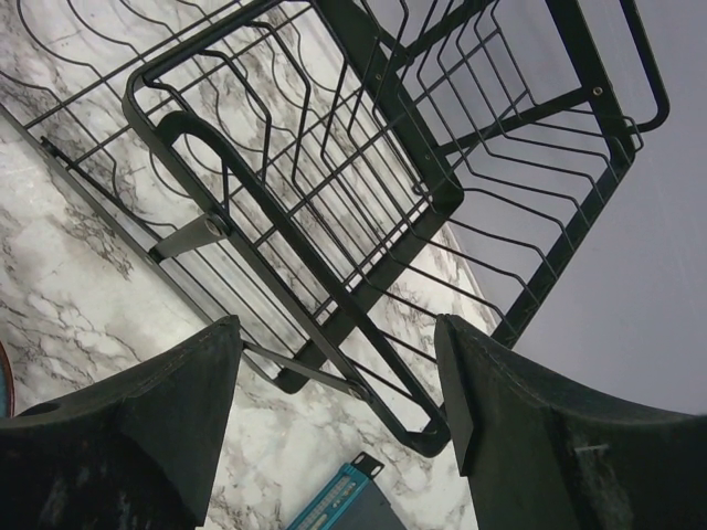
Operator: Check whether the distance from the camera to the surface at <660, 254> is below 0.9 m.
[A] Yes
[B] No
Robot: [A] Yes
Operator: How far into the scene is the surface at <598, 232>, counting from the camera?
[A] 0.419 m
[B] 0.673 m
Robot: [A] 0.419 m
Operator: How far is the surface at <598, 232> located from the surface at <672, 31>?
[A] 0.088 m
[B] 0.180 m
Robot: [B] 0.180 m
